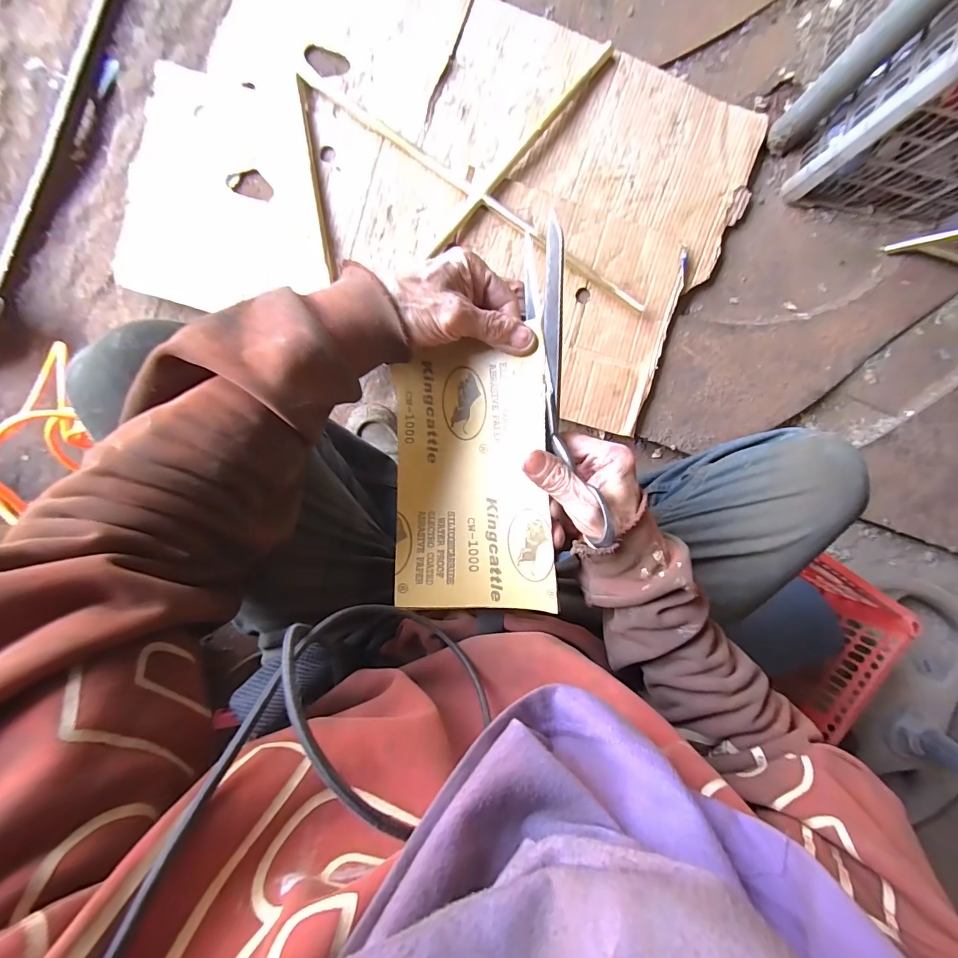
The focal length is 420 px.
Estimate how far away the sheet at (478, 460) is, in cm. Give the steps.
Edge pixels: (472, 341), (476, 609)
True size: about 21.5 cm
Size in pixels = sqrt((476 - 472)^2 + (609 - 341)^2) = 268 px
Distance = focal length * true size / size in pixels = 420 * 21.5 / 268 = 33.7 cm
